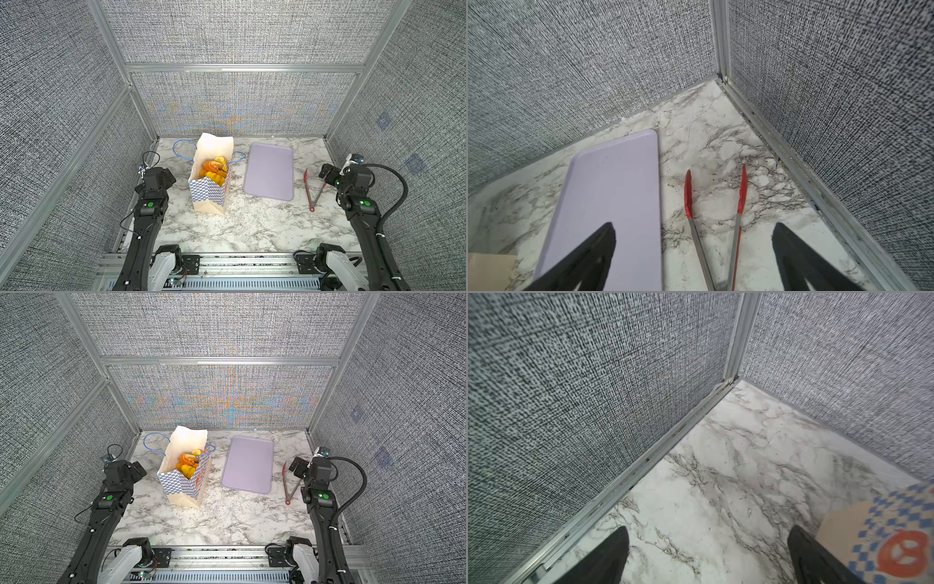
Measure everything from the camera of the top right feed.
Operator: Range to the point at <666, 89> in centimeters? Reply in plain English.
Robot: 54.3 cm or so.
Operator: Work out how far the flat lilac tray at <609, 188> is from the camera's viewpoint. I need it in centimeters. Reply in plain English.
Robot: Close to 41.0 cm.
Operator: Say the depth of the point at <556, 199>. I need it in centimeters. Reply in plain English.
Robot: 43.3 cm.
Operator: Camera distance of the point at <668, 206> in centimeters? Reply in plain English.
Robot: About 35.1 cm from the camera.
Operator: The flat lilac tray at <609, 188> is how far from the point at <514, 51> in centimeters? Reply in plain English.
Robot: Close to 35.6 cm.
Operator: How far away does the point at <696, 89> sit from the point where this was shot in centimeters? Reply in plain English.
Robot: The camera is 54.6 cm from the point at <696, 89>.
